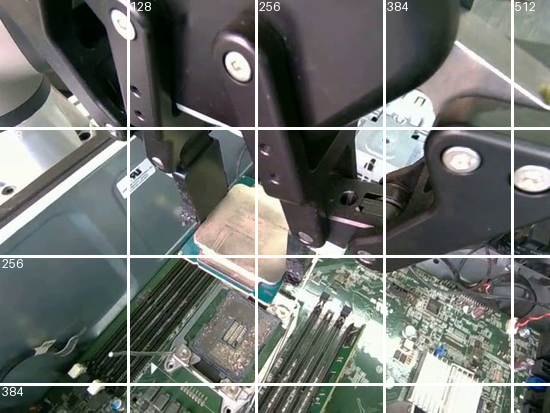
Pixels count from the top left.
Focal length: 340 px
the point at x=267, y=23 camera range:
59 millimetres.
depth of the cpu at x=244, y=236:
146 millimetres.
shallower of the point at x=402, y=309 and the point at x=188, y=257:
The point at x=188, y=257.
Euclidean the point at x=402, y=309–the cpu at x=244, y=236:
207 millimetres.
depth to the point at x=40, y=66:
292 millimetres.
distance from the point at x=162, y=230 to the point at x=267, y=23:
251 millimetres.
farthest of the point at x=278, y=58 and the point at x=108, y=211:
The point at x=108, y=211.
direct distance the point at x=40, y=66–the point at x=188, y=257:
266 millimetres.
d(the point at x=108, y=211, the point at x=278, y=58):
196 millimetres.
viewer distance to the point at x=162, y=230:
286 millimetres.
